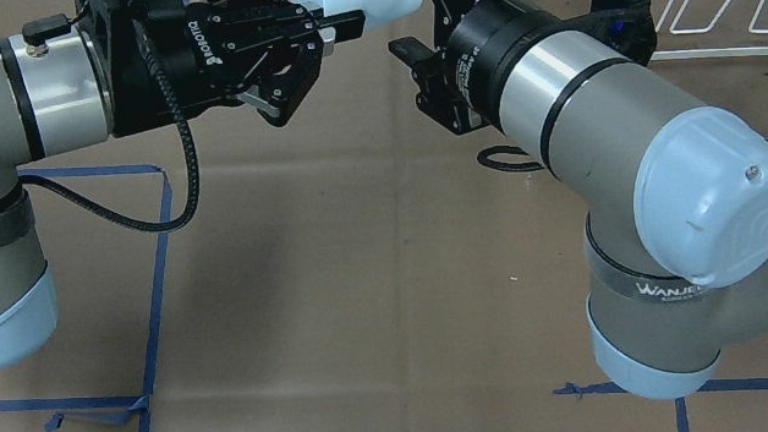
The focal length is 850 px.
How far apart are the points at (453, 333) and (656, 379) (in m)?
0.330
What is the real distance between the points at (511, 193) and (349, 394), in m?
0.255
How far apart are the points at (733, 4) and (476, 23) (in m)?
0.531
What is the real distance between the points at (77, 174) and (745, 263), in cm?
69.8
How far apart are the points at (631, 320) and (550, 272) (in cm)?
35.7
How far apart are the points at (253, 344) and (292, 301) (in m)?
0.055
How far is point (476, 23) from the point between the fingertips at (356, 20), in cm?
12.2
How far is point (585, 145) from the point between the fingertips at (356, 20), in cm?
23.0
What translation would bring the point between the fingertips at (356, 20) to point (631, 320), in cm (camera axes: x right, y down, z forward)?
15.5, 18.8, -13.5
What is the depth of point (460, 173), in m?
0.872
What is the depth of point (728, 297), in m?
0.464
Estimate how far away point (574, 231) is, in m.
0.840
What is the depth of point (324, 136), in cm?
90.0
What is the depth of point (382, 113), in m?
0.907
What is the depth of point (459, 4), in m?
0.544
